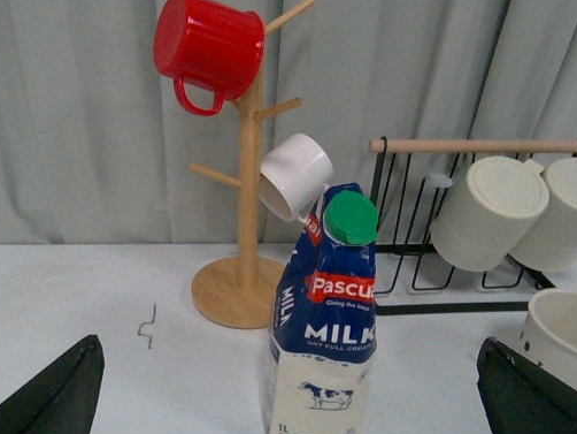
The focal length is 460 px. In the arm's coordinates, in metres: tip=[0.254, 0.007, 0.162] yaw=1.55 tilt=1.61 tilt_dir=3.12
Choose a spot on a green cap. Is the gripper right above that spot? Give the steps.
Green cap: at (351, 214)
Going straight down, the gripper lands: below the image
Offset right in the image: about 0.057 m
Offset up in the image: about 0.161 m
Image right, in the arm's axes = (cos(yaw), sin(yaw)) = (cos(1.55), sin(1.55)) = (0.021, 1.000)
Image up, in the arm's axes = (-sin(yaw), cos(yaw)) = (-1.000, 0.021)
Move = offset right * image right + offset up * image up = 0.057 * (0.021, 1.000) + 0.161 * (-1.000, 0.021) = (-0.160, 0.060) m
Goal = tip + move = (0.254, 0.007) + (-0.160, 0.060) = (0.094, 0.067) m
Length of the move = sqrt((-0.160)^2 + 0.060^2) = 0.171 m
Lined up (within 0.02 m)? 0.171 >= 0.02, so no
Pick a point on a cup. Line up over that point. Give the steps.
Cup: at (491, 207)
Going straight down, the gripper lands: below the image
Offset right in the image: about 0.221 m
Offset up in the image: about 0.299 m
Image right, in the arm's axes = (cos(yaw), sin(yaw)) = (cos(1.55), sin(1.55)) = (0.021, 1.000)
Image up, in the arm's axes = (-sin(yaw), cos(yaw)) = (-1.000, 0.021)
Move = offset right * image right + offset up * image up = 0.221 * (0.021, 1.000) + 0.299 * (-1.000, 0.021) = (-0.294, 0.227) m
Goal = tip + move = (0.254, 0.007) + (-0.294, 0.227) = (-0.040, 0.234) m
Length of the move = sqrt((-0.294)^2 + 0.227^2) = 0.371 m
Lined up to begin with (within 0.02 m)? 0.371 >= 0.02, so no
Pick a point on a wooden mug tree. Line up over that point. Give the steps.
Wooden mug tree: at (233, 289)
Going straight down, the gripper lands: below the image
Offset right in the image: about -0.007 m
Offset up in the image: about 0.360 m
Image right, in the arm's axes = (cos(yaw), sin(yaw)) = (cos(1.55), sin(1.55)) = (0.021, 1.000)
Image up, in the arm's axes = (-sin(yaw), cos(yaw)) = (-1.000, 0.021)
Move = offset right * image right + offset up * image up = -0.007 * (0.021, 1.000) + 0.360 * (-1.000, 0.021) = (-0.360, 0.001) m
Goal = tip + move = (0.254, 0.007) + (-0.360, 0.001) = (-0.106, 0.008) m
Length of the move = sqrt((-0.360)^2 + 0.001^2) = 0.360 m
Lined up to begin with (within 0.02 m)? 0.360 >= 0.02, so no
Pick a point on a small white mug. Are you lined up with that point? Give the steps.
Small white mug: at (298, 168)
Going straight down, the gripper lands: below the image
Offset right in the image: about 0.052 m
Offset up in the image: about 0.362 m
Image right, in the arm's axes = (cos(yaw), sin(yaw)) = (cos(1.55), sin(1.55)) = (0.021, 1.000)
Image up, in the arm's axes = (-sin(yaw), cos(yaw)) = (-1.000, 0.021)
Move = offset right * image right + offset up * image up = 0.052 * (0.021, 1.000) + 0.362 * (-1.000, 0.021) = (-0.361, 0.060) m
Goal = tip + move = (0.254, 0.007) + (-0.361, 0.060) = (-0.107, 0.067) m
Length of the move = sqrt((-0.361)^2 + 0.060^2) = 0.366 m
Lined up (within 0.02 m)? 0.366 >= 0.02, so no
